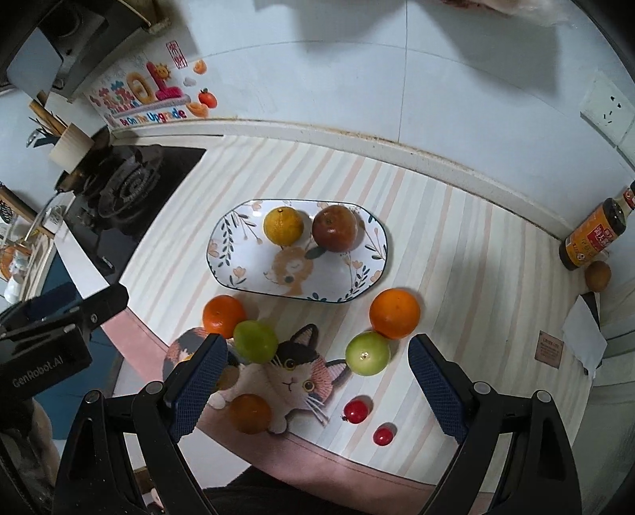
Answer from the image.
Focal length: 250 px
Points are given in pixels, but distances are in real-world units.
distance from the spot at (x=287, y=462) to the spot at (x=433, y=176)? Approximately 53.1 centimeters.
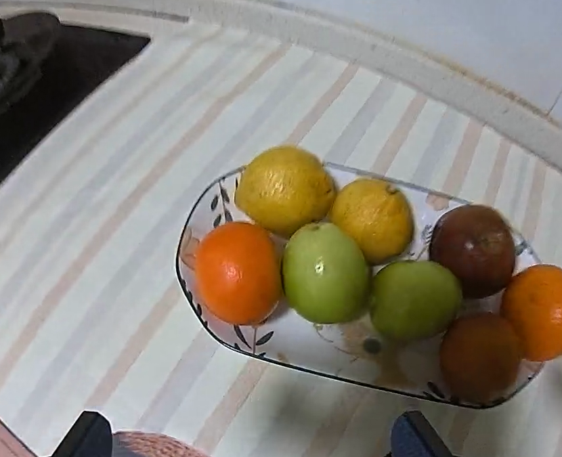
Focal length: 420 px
distance from the spot at (x=300, y=130) to the spot at (x=116, y=355)? Approximately 25.1 centimeters.
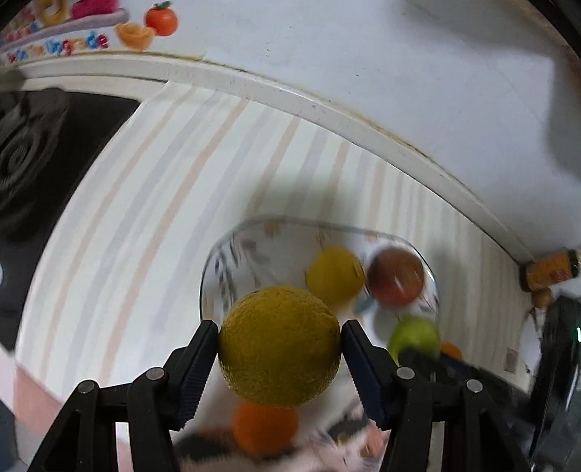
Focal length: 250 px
distance from the spot at (x=376, y=161) to the spot at (x=474, y=217)? Approximately 23.2 centimeters.
